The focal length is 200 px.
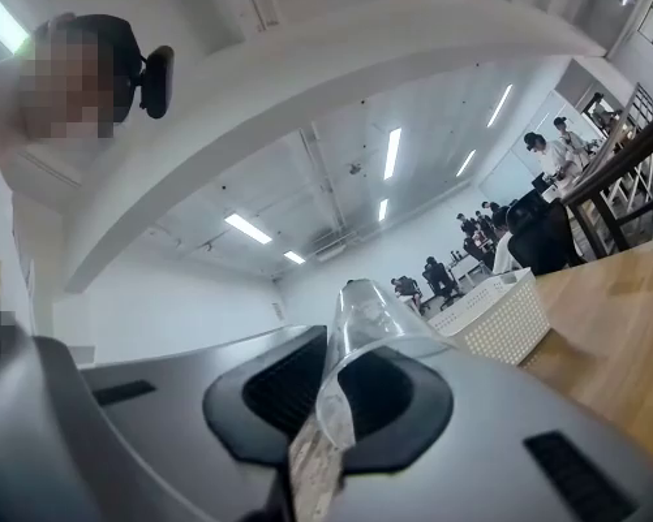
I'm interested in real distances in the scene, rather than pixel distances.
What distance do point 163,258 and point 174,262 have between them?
0.703 ft

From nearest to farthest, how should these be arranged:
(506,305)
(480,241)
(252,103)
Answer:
(506,305)
(252,103)
(480,241)

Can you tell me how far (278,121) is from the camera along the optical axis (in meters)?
0.87

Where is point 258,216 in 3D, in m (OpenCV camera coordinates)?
(-1.307, -0.827, 3.618)

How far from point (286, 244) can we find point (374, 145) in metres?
3.19

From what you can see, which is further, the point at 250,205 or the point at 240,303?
the point at 240,303

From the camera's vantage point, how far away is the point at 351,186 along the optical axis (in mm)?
4338

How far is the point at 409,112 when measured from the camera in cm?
294.1

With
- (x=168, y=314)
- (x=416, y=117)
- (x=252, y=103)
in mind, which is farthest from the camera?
(x=416, y=117)

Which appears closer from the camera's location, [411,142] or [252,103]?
[252,103]

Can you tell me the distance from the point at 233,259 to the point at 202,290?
1283mm

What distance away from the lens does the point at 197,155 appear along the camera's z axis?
83.0cm

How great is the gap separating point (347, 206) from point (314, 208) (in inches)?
44.48

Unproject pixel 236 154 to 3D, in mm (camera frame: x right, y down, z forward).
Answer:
(-505, -576, 939)

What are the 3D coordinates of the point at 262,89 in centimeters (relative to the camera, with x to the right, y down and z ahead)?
(-37.0, -94.5, 82.9)

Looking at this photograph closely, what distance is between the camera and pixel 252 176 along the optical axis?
8.765 feet

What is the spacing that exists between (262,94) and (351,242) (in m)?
5.19

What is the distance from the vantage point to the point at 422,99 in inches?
107.04

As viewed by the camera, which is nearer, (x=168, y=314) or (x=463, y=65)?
(x=463, y=65)

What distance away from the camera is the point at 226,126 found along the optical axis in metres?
0.81

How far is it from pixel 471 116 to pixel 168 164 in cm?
623.8

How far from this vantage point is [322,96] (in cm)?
83.0

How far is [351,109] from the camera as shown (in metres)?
2.50
